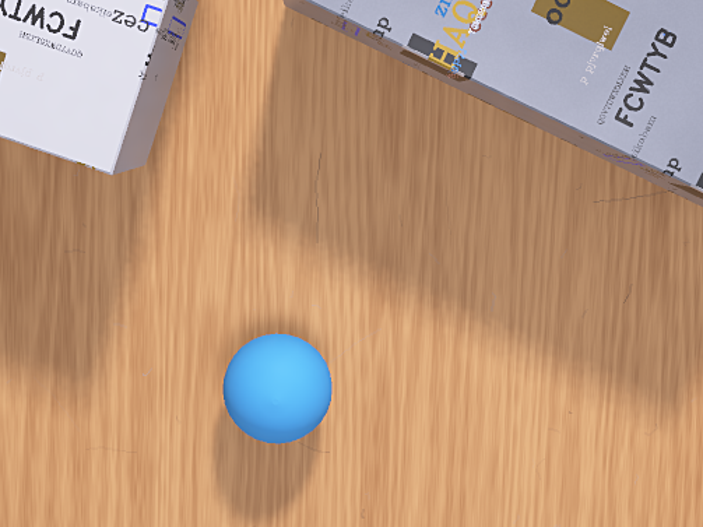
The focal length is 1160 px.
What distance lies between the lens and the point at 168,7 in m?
0.387

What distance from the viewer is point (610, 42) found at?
15.46 inches

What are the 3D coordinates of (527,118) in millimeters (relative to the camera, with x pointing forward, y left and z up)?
(441, -67, 55)

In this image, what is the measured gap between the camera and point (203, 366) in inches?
18.71

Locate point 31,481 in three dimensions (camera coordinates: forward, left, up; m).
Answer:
(0.480, 0.133, -0.090)

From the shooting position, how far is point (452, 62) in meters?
0.392

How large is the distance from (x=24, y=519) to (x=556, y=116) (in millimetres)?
272

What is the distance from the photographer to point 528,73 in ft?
1.290

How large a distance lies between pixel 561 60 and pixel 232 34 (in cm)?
13.7

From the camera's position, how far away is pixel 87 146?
1.268 feet

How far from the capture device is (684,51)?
394 mm

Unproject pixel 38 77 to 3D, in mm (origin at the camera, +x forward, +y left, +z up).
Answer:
(383, 104, 62)

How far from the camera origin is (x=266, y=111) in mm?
462

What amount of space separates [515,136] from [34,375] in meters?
0.218

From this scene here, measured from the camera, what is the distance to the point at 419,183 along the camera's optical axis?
1.535ft
